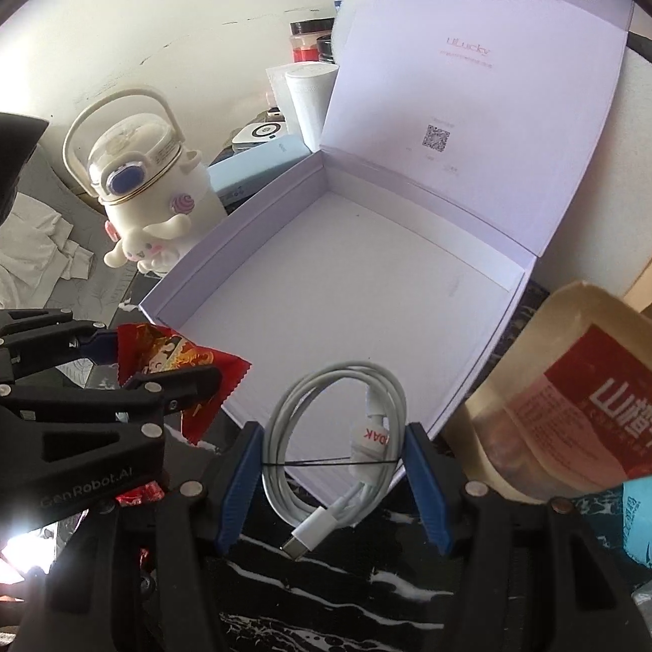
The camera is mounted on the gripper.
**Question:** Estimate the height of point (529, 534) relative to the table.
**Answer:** 13.6 centimetres

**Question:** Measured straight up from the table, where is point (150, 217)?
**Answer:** 9.4 centimetres

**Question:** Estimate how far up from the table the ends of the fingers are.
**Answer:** 8.3 centimetres

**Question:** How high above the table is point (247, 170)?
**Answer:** 2.6 centimetres

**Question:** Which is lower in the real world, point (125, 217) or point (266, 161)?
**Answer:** Point (266, 161)

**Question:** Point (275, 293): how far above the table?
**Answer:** 0.0 centimetres

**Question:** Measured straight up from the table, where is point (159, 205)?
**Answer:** 9.8 centimetres

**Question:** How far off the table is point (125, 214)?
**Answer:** 10.4 centimetres

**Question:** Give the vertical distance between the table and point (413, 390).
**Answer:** 0.0 centimetres

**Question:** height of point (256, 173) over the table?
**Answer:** 2.4 centimetres

